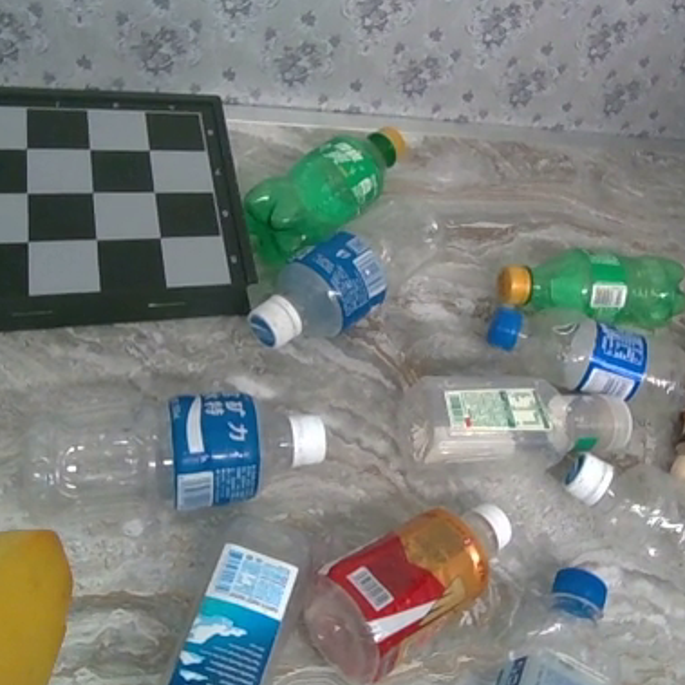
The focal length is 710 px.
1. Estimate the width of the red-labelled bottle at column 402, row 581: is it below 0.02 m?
No
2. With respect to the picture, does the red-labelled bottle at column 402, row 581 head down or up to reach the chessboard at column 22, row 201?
Up
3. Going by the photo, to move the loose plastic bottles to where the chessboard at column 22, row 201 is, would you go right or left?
Left
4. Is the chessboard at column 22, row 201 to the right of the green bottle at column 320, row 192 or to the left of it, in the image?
Left
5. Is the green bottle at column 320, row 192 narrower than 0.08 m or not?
Yes
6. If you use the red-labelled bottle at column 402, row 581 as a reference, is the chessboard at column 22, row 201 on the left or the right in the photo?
Left
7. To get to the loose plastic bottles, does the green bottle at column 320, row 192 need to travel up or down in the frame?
Down
